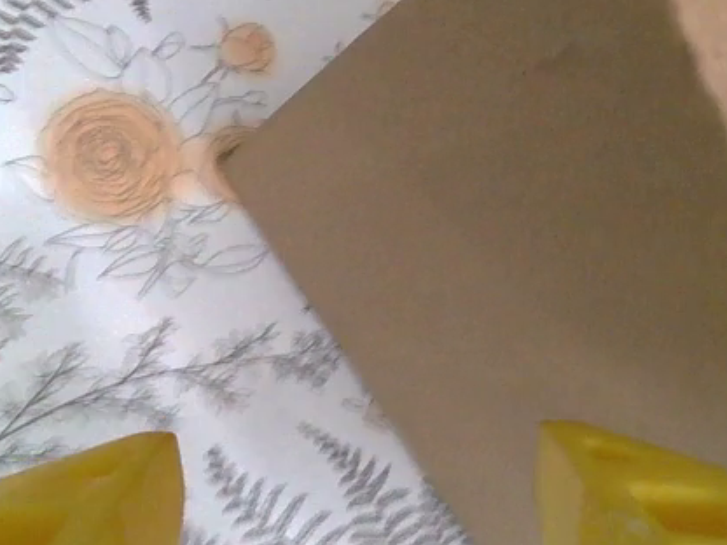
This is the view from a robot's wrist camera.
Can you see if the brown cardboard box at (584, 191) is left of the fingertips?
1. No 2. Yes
1. No
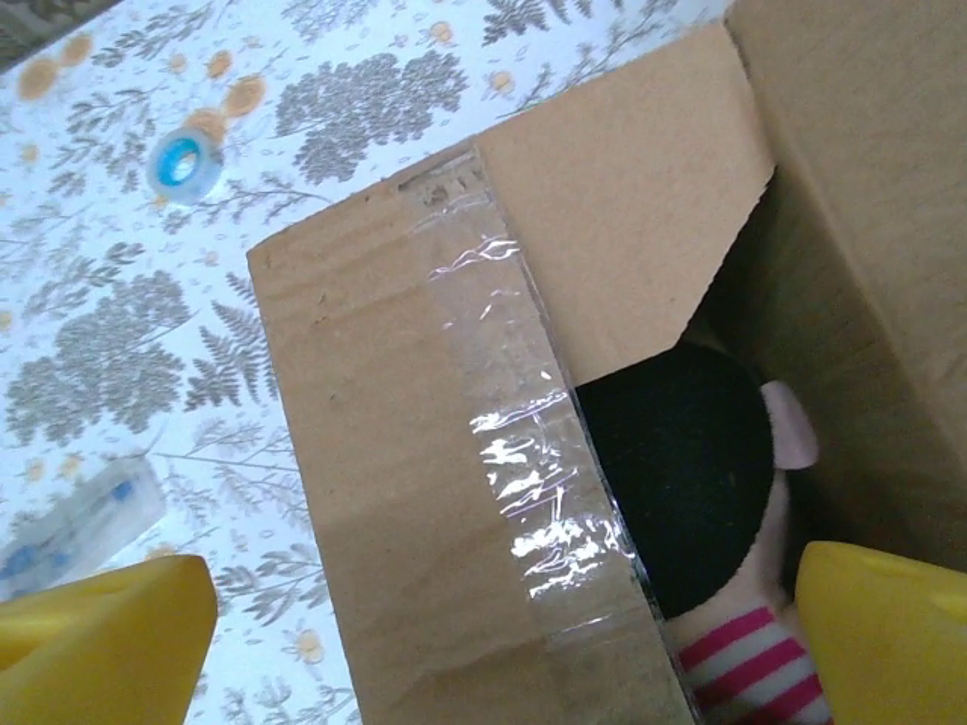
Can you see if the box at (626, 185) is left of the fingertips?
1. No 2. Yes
1. No
